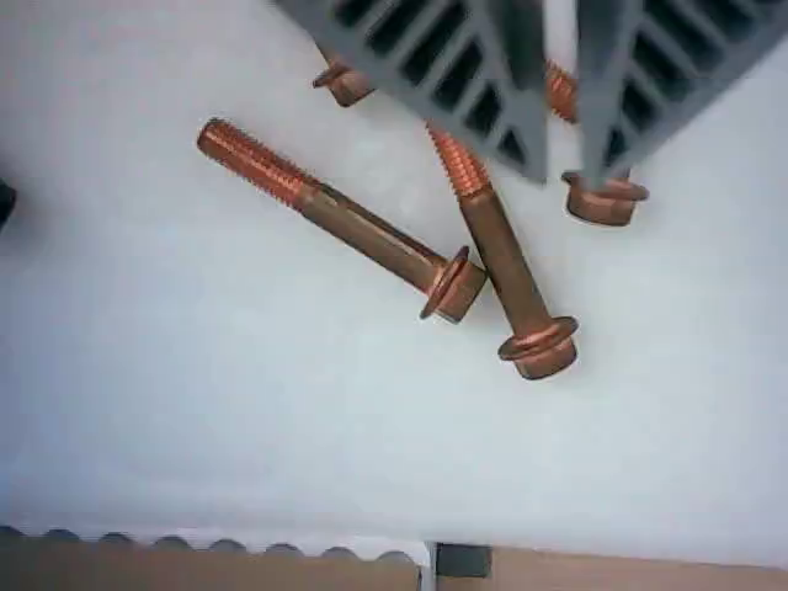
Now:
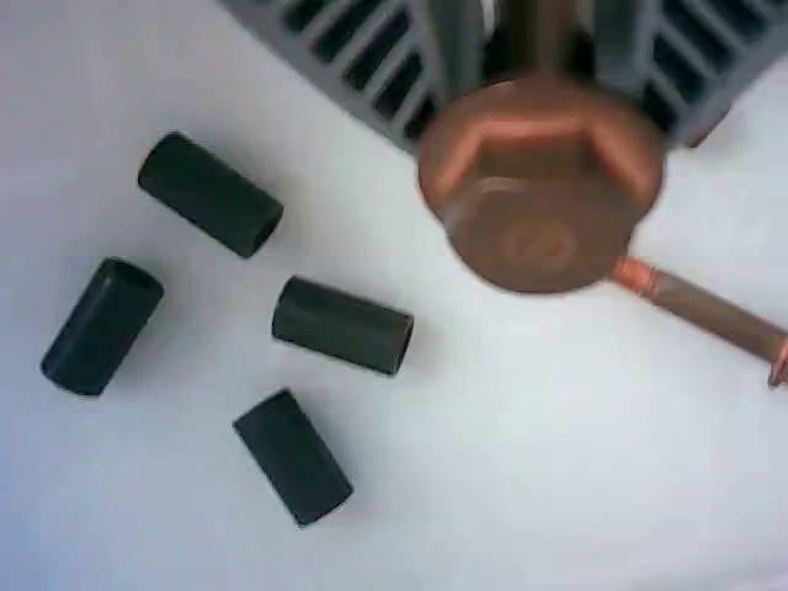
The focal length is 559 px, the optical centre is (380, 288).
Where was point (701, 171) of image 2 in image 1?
out of view
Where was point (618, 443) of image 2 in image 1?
out of view
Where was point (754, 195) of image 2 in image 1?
out of view
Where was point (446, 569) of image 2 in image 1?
out of view
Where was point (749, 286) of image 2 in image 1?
out of view
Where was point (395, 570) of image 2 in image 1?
out of view
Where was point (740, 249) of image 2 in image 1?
out of view
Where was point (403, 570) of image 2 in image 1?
out of view
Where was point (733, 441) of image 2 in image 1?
out of view
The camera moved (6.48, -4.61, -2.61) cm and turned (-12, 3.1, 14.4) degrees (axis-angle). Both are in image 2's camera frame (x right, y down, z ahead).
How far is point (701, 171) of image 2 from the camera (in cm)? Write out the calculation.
Match in image 1: out of view, so can't triangulate
Depth by eye ≈ 33.7 cm
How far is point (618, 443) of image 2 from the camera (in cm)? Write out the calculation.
Match in image 1: out of view, so can't triangulate
Depth by eye ≈ 32.0 cm
